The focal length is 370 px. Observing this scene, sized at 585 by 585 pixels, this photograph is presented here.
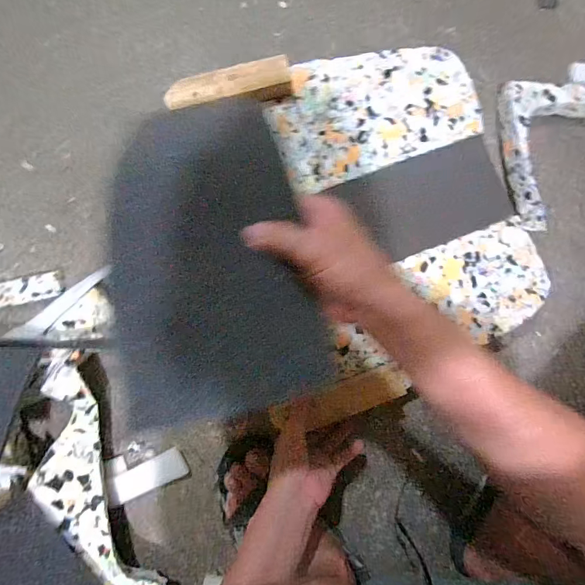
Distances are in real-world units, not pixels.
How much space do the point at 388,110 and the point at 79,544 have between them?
0.684 m

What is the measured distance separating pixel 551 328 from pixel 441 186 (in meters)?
0.280

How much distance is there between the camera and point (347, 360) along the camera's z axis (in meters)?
0.489

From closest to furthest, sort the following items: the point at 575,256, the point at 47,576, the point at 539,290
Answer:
the point at 47,576 → the point at 539,290 → the point at 575,256

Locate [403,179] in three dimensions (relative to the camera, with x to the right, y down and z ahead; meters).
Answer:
(0.160, -0.162, 0.525)

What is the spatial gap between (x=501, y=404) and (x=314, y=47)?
0.577 meters

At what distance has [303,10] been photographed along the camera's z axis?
0.582 meters

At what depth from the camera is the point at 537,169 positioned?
0.603 metres

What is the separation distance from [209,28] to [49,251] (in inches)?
16.52

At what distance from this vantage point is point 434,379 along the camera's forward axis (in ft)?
0.872

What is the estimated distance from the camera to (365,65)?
0.532 metres

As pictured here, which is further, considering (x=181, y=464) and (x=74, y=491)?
(x=181, y=464)

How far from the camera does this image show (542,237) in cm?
58.3

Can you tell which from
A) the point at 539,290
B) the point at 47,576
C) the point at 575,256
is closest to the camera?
the point at 47,576

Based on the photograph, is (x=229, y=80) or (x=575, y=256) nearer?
(x=229, y=80)

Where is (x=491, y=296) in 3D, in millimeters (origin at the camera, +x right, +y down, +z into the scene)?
(278, 5, 511)

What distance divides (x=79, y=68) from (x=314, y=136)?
1.229 feet

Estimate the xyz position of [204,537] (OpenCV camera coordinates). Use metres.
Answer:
(-0.121, 0.336, 0.501)

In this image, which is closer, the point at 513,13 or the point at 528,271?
the point at 528,271

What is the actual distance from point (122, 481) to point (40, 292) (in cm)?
27.9

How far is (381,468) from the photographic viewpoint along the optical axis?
0.529 m

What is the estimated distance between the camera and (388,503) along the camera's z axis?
526 mm

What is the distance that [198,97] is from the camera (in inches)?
18.85
